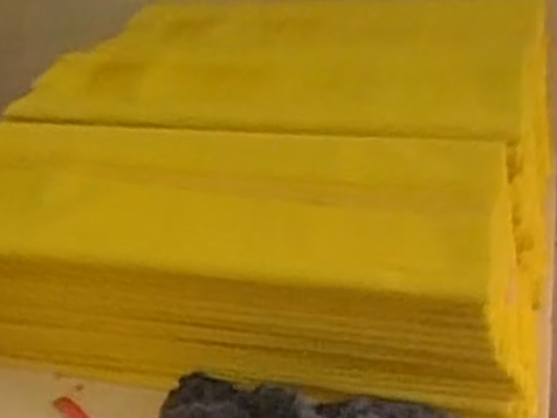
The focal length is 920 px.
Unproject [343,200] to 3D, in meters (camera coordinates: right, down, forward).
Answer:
(0.038, -0.005, 0.569)

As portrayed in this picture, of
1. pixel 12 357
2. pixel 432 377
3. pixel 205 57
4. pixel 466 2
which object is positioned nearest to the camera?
pixel 432 377

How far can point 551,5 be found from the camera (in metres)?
0.873

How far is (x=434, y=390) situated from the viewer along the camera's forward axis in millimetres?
548

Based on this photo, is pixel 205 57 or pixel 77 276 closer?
pixel 77 276

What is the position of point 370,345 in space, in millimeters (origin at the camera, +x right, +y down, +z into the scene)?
(50, 76, 534)

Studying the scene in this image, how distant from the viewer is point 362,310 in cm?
51.7

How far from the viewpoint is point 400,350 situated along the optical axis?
1.744 ft

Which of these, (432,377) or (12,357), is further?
(12,357)

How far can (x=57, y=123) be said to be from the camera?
648 mm

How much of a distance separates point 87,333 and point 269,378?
11.7 centimetres

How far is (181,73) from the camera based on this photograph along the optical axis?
764 millimetres

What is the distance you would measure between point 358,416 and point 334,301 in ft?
0.210

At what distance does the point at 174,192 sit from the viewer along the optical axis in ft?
1.895

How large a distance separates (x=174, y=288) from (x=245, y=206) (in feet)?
0.236

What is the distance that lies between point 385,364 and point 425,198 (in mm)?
103

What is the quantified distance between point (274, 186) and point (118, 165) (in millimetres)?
105

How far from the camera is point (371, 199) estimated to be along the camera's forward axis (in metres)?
0.565

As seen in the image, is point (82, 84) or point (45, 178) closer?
point (45, 178)

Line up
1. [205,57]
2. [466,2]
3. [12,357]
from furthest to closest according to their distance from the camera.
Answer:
[466,2]
[205,57]
[12,357]

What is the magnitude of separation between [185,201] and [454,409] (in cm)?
19.5

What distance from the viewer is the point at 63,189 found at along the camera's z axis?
58.3 centimetres

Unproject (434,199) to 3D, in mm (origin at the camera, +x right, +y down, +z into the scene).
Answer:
(92, -6, 577)
